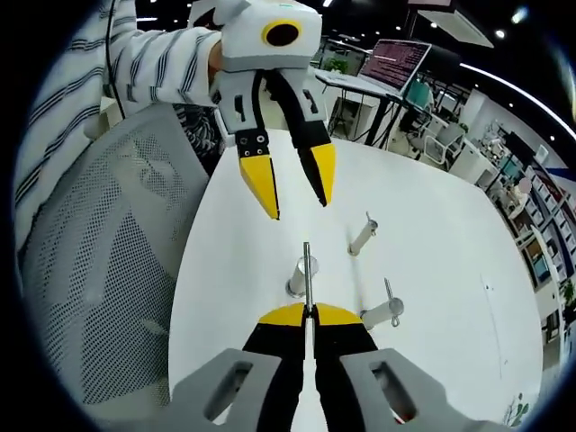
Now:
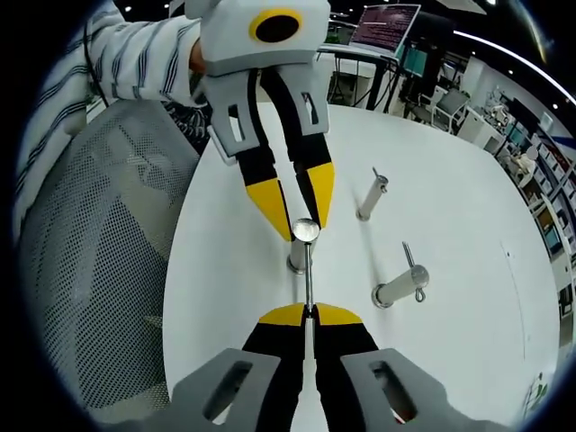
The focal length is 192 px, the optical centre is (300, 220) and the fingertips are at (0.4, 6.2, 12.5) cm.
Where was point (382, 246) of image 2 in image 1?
[367, 279]
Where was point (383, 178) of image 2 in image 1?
[374, 223]
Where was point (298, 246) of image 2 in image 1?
[297, 274]
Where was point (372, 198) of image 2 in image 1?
[362, 237]
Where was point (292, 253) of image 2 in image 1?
[292, 279]
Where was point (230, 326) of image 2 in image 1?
[231, 335]
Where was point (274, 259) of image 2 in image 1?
[274, 281]
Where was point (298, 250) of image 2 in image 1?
[297, 277]
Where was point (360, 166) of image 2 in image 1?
[354, 208]
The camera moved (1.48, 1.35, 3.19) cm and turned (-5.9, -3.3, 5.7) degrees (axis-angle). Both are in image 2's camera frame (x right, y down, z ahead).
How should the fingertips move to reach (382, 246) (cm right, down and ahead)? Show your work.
Same point in image 1: (367, 279)
Lens distortion: small
With the camera's turn undone = (367, 279) rotated by (5.9, 3.3, -5.7) degrees = (382, 252)
Disparity in y = 252 - 246 = 6 px, too small to triangulate
Depth by eye ≈ 20.7 cm
Right of the camera ≈ 9.5 cm
Down from the camera ≈ 3.0 cm
From the fingertips = (right, down, depth) - fingertips = (9.5, 3.0, 20.7) - (0.4, 6.2, 12.5) = (9.1, -3.2, 8.2) cm
Between the fingers? no
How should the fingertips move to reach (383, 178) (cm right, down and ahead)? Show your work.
Same point in image 1: (374, 223)
Lens distortion: too large to triangulate
Depth by eye ≈ 17.8 cm
Right of the camera ≈ 8.4 cm
Down from the camera ≈ -4.2 cm
From the fingertips = (right, down, depth) - fingertips = (8.4, -4.2, 17.8) - (0.4, 6.2, 12.5) = (8.0, -10.4, 5.3) cm
Between the fingers? no
